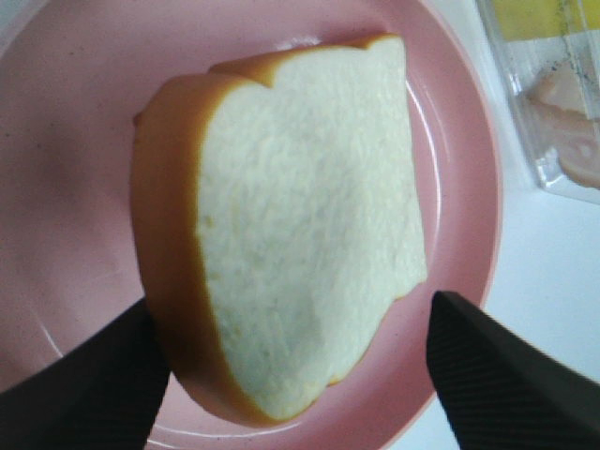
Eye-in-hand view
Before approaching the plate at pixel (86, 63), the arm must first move 66 mm left and 62 mm up.
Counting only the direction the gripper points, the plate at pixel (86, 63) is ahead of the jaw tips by 53 mm.
